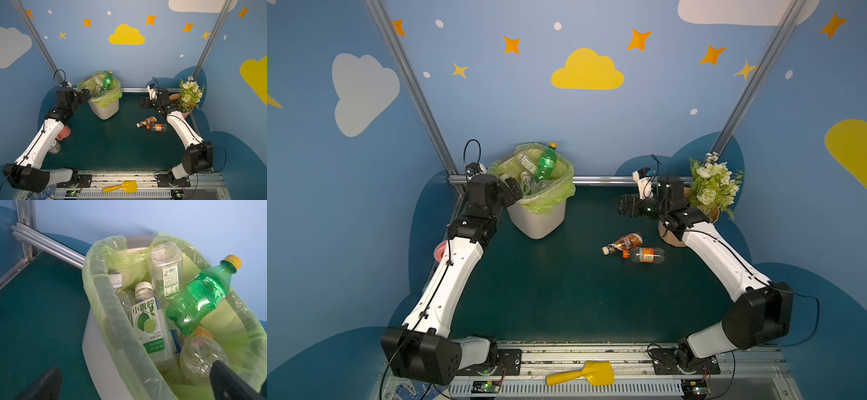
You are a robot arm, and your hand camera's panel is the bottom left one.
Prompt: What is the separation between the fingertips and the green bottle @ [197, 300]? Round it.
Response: The gap is 20 centimetres.

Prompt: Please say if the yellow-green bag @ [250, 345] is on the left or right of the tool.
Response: Right.

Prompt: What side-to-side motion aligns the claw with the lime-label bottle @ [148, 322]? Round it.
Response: About 3 centimetres to the right.

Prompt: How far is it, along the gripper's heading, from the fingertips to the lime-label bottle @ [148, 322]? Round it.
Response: The lime-label bottle @ [148, 322]: 14 centimetres.

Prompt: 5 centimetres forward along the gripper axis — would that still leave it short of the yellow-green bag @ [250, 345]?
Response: Yes.

